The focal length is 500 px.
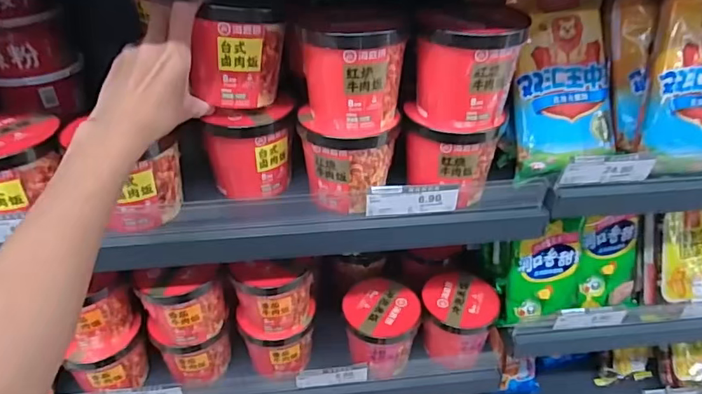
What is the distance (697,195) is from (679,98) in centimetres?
24.1

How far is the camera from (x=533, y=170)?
1.901 feet

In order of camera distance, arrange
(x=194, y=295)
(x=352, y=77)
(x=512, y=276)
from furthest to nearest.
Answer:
(x=512, y=276) > (x=194, y=295) > (x=352, y=77)

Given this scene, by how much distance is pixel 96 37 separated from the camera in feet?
2.573

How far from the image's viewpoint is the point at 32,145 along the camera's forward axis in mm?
499

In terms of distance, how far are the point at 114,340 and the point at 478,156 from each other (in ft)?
1.730

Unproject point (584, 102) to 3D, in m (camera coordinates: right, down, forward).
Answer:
(0.264, -0.107, 0.568)

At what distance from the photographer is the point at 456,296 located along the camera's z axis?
73.3 centimetres

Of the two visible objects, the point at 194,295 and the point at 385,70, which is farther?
the point at 194,295

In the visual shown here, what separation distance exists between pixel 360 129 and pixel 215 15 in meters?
0.177

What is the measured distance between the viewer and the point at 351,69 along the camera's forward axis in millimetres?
466

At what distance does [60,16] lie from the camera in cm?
71.0

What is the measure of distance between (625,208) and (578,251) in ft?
0.322

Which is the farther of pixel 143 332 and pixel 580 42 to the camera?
pixel 143 332

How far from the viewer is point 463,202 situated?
22.31 inches

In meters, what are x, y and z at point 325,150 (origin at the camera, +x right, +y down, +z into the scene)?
(-0.026, -0.048, 0.520)

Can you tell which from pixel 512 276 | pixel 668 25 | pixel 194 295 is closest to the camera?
pixel 668 25

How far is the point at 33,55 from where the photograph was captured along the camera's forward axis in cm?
69.1

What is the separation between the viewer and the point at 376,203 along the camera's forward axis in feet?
1.770

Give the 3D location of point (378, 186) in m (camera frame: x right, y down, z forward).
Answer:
(0.030, -0.011, 0.547)

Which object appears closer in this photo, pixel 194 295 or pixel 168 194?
pixel 168 194

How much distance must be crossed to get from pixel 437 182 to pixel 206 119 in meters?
0.259

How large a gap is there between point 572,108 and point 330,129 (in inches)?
10.95
